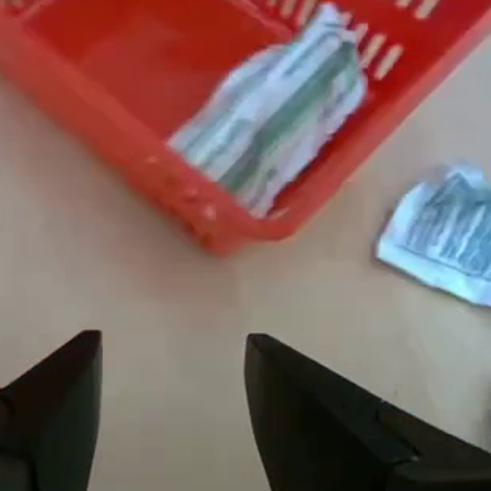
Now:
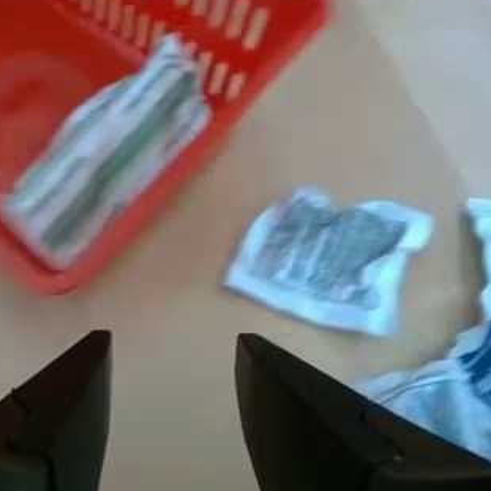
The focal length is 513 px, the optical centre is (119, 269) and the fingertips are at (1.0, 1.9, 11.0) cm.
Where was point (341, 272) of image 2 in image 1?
out of view
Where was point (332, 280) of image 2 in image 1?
[488, 258]
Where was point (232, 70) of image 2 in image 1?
[391, 41]
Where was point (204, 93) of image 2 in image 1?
[359, 65]
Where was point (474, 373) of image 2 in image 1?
out of view
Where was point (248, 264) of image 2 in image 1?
[399, 238]
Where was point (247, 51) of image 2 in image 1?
[418, 20]
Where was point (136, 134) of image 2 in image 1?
[294, 101]
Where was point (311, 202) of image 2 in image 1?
[466, 180]
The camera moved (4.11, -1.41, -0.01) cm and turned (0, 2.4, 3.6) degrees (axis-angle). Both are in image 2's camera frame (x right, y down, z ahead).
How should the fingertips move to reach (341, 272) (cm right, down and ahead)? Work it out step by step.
Same point in image 1: out of view, so can't triangulate
Depth by eye ≈ 16.6 cm
Right of the camera = (x - centre x) · depth / focal length = (341 - 119) · 16.6 / 513 = 7.2 cm
Down from the camera = (y - centre y) · depth / focal length = (272 - 269) · 16.6 / 513 = 0.1 cm
From the fingertips = (right, down, depth) - fingertips = (7.2, 0.1, 16.6) - (1.0, 1.9, 11.0) = (6.2, -1.8, 5.6) cm
Would the fingertips close on that exact spot? no
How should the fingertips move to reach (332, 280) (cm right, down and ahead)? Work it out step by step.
Same point in image 1: (488, 258)
Lens distortion: small
Without the rotation = (488, 258) rotated by (0, -2.4, -3.6) degrees = (455, 236)
Shift in x = 455 - 332 = 123 px
Pixels from centre = 455 - 119 = 336 px
Depth = (focal length · move right - pixels from centre · move ahead) / shift = (513 · 4.11 - 336 · (-0.01)) / 123 = (2108.43 - (-3.36)) / 123 = 2111.79 / 123 = 17.2 cm
Right of the camera = (x - centre x) · depth / focal length = (332 - 119) · 17.2 / 513 = 7.1 cm
Down from the camera = (y - centre y) · depth / focal length = (280 - 269) · 17.2 / 513 = 0.4 cm
From the fingertips = (right, down, depth) - fingertips = (7.1, 0.4, 17.2) - (1.0, 1.9, 11.0) = (6.1, -1.5, 6.2) cm
Would the fingertips close on that exact spot? no
